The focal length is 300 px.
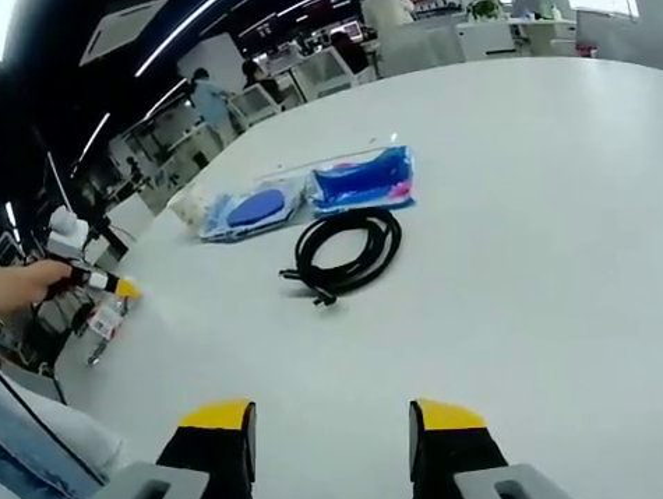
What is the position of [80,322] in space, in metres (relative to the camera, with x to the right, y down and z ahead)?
(-0.604, 0.161, 0.500)

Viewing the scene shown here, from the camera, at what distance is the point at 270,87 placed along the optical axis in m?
2.723

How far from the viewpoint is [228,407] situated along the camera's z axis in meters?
0.088

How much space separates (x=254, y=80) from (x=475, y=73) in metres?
2.797

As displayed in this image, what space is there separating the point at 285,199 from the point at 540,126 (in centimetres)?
39.4

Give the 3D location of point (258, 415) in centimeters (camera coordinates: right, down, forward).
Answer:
(-5.5, 12.4, 19.2)

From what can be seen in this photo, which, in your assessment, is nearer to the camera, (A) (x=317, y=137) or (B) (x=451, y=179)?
(B) (x=451, y=179)

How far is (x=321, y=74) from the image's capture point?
2.326 metres

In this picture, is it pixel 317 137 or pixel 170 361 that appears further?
pixel 317 137

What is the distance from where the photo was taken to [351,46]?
85.96 inches

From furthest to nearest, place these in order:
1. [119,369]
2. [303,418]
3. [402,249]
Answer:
[119,369] > [402,249] > [303,418]

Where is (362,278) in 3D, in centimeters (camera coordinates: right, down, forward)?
(2.6, 2.4, 24.5)

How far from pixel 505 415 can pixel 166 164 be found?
5.408 meters

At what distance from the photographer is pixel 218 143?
151.42 inches

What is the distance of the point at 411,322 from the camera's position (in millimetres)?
202

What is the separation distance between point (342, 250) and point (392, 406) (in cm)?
16.6

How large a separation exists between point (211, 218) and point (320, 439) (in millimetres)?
409

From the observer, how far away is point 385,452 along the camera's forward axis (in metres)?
0.141

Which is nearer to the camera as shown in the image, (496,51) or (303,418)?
(303,418)

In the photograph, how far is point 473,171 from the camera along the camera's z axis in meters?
0.302

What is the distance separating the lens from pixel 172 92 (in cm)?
449.0

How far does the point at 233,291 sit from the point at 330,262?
122mm

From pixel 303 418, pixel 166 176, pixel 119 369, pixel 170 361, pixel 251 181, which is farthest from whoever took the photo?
pixel 166 176
